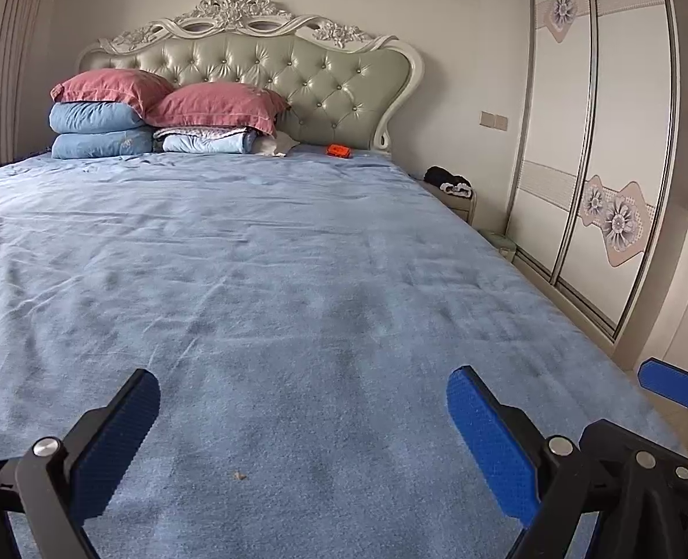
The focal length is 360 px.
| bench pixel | Not in this picture. |
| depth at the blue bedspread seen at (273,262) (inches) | 16 |
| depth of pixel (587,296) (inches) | 55 |
